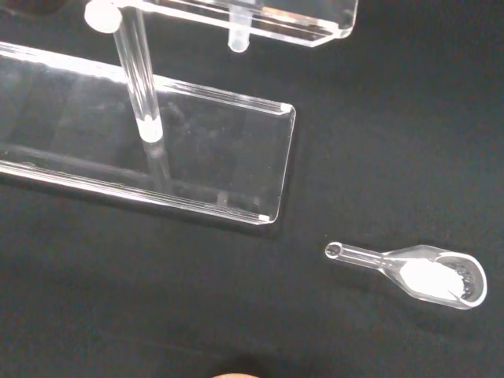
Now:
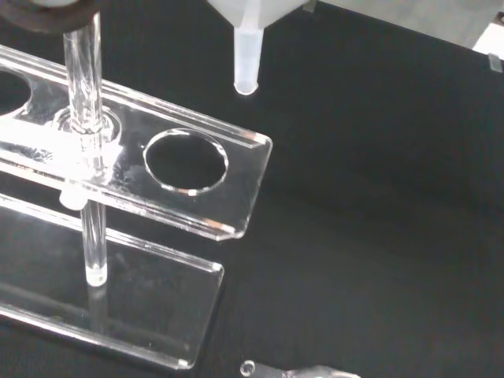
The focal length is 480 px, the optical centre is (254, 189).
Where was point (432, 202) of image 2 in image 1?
out of view
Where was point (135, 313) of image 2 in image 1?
[201, 168]
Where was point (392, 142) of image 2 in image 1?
out of view
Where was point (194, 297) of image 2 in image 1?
[264, 145]
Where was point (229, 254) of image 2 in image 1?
[299, 92]
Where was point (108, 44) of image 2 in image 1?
out of view
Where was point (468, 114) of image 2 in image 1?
out of view
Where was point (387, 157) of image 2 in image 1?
out of view
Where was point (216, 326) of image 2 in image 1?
[294, 175]
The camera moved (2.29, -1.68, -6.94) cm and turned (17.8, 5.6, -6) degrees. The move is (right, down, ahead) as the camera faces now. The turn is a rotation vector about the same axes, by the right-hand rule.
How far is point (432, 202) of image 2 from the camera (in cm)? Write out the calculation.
In image 1: out of view, so can't triangulate
Depth by eye: about 56.1 cm
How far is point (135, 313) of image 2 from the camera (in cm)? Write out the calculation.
In image 1: (201, 168)
Lens distortion: small
Corrected for the turn = (201, 168) rotated by (-17.8, -5.6, 6) degrees = (144, 313)
Disparity in x = 144 - 135 = 9 px, too small to triangulate
Depth by eye: about 40.0 cm
